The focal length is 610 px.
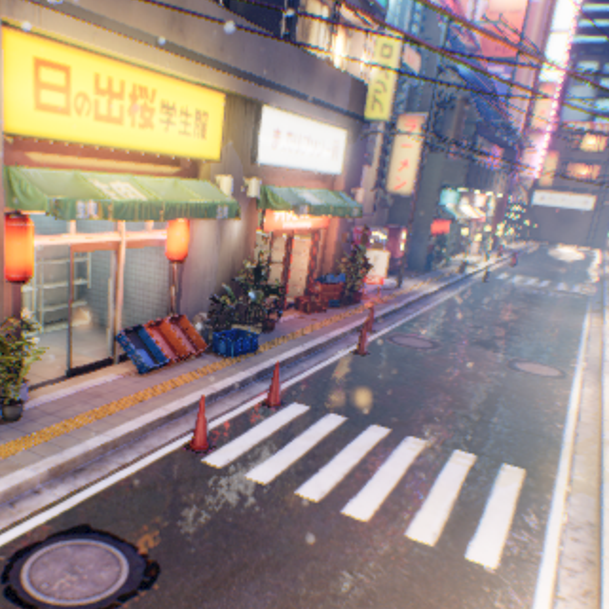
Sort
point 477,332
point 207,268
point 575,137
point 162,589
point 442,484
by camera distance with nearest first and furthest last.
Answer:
point 162,589
point 442,484
point 207,268
point 477,332
point 575,137

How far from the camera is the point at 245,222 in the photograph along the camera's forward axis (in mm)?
15060

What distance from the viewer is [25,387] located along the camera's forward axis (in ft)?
29.4

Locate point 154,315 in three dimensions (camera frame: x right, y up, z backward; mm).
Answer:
(-3403, -294, -13431)

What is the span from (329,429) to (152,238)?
5083 millimetres

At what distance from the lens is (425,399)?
497 inches

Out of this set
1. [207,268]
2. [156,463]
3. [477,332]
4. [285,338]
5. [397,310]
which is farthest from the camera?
[397,310]

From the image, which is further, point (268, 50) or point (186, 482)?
point (268, 50)

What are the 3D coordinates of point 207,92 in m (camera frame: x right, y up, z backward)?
(-1.97, 4.15, -12.39)

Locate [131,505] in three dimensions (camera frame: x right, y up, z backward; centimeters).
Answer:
(-212, -248, -706)

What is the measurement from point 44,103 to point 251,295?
6.55m

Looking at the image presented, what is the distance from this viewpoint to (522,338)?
19774mm

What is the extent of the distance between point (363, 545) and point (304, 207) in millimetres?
10081

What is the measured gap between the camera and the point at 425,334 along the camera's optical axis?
60.8 feet

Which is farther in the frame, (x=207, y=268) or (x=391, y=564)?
(x=207, y=268)

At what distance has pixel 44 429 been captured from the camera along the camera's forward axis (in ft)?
27.0

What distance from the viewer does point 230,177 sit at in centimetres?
1329

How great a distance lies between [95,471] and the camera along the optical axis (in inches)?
304

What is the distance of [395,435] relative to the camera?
1049cm

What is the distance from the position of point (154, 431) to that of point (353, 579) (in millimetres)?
4160

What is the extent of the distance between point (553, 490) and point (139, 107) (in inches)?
359

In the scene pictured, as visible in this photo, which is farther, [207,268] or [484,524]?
[207,268]

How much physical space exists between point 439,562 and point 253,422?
13.7ft
